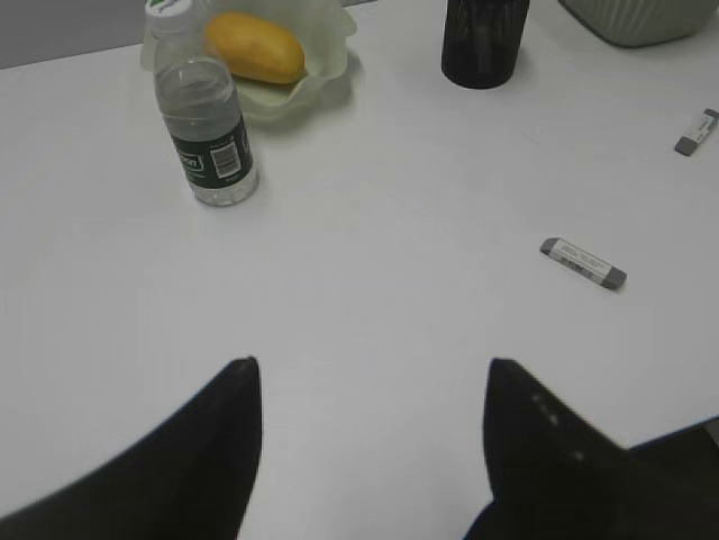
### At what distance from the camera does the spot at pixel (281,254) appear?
It's roughly 452 mm from the lens.

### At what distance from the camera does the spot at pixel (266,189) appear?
It's roughly 497 mm from the lens.

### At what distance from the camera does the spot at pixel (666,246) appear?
It's roughly 452 mm from the lens.

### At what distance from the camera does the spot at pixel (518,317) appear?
It's roughly 414 mm from the lens.

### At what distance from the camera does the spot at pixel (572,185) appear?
It's roughly 494 mm from the lens.

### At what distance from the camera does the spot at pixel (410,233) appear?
It's roughly 464 mm from the lens.

